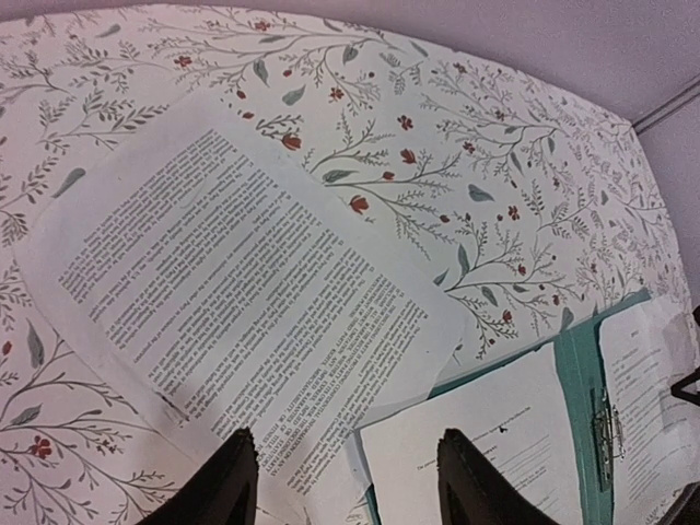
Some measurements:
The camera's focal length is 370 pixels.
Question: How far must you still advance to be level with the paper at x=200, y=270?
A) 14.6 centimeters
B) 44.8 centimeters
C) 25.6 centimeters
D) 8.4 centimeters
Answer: A

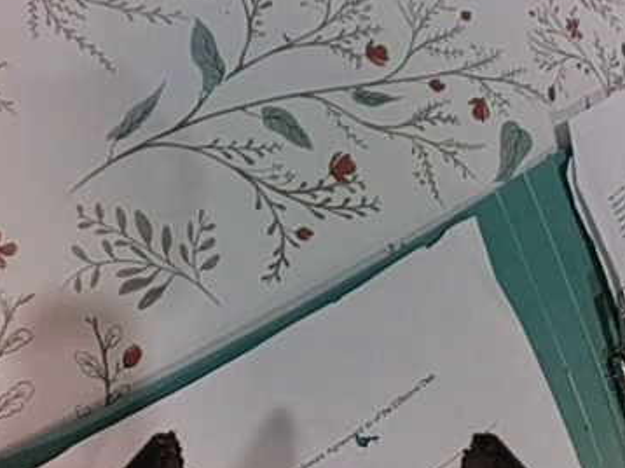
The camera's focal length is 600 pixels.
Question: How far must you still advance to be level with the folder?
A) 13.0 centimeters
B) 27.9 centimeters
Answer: A

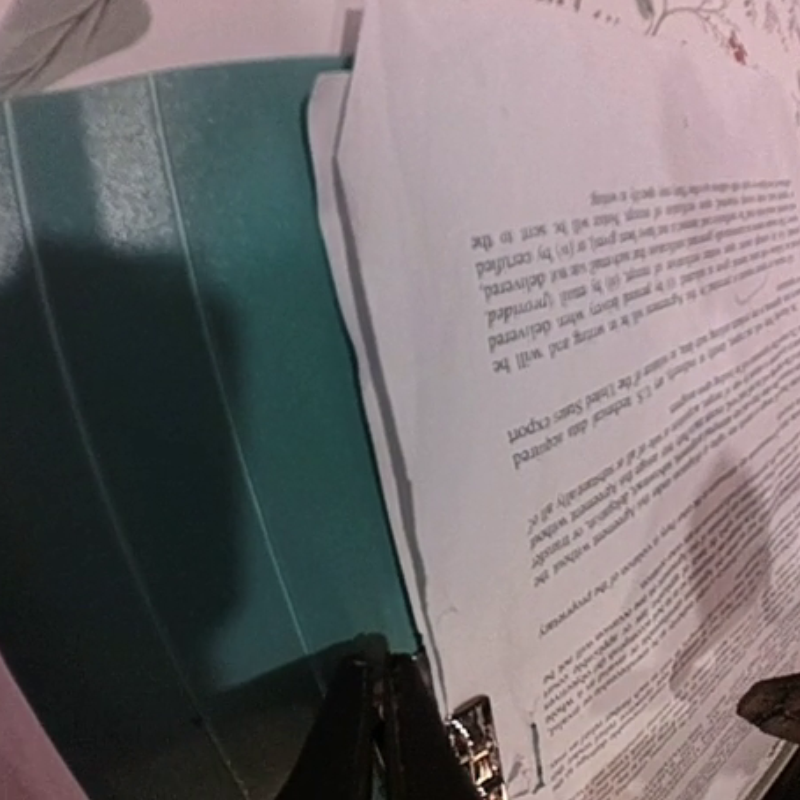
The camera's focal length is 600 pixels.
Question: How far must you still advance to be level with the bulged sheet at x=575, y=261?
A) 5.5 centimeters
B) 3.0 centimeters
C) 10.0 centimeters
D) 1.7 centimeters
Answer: A

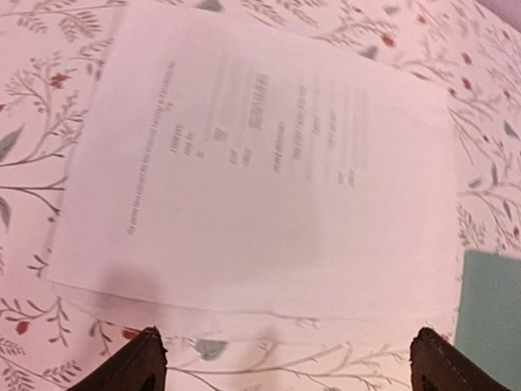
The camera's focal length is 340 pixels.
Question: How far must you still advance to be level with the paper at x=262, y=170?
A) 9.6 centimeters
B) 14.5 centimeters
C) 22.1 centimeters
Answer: B

